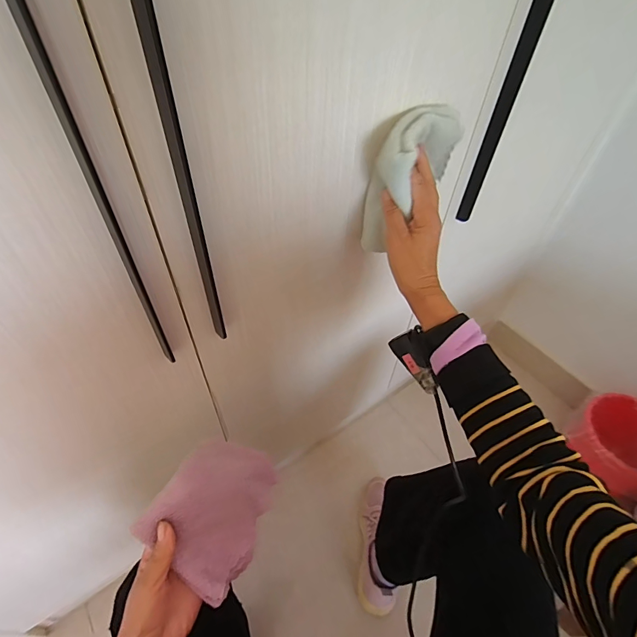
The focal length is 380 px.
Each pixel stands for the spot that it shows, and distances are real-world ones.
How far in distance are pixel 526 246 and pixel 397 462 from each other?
2.273 feet

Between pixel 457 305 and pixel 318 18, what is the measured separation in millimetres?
1140

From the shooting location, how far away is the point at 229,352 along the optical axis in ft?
1.600

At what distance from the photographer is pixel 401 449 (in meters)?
0.969

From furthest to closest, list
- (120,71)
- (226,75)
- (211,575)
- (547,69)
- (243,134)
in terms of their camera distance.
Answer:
(547,69)
(211,575)
(243,134)
(226,75)
(120,71)

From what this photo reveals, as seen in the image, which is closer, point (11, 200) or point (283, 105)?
point (11, 200)

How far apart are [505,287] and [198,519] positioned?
1100mm

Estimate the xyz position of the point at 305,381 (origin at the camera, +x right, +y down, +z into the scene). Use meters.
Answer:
(-0.022, 0.108, 0.662)

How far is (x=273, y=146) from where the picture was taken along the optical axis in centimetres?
33.9

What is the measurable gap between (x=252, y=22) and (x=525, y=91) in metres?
0.999

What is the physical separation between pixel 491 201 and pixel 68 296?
1.162 m

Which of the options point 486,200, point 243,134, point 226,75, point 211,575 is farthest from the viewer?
point 486,200

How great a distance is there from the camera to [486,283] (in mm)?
1221

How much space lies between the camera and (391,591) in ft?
2.323

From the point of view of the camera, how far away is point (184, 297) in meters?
0.392

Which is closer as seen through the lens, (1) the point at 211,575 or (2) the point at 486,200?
(1) the point at 211,575

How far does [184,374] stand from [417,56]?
0.426 metres

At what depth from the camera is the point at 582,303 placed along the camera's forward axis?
1044 millimetres

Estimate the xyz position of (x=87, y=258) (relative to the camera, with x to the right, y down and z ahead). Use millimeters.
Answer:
(-182, -47, 302)

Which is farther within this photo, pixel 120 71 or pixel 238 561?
pixel 238 561

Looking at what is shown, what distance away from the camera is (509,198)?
111.3cm

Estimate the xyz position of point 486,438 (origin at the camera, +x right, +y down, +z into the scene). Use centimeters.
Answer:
(17.0, 12.1, 38.9)

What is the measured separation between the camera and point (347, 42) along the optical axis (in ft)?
1.040
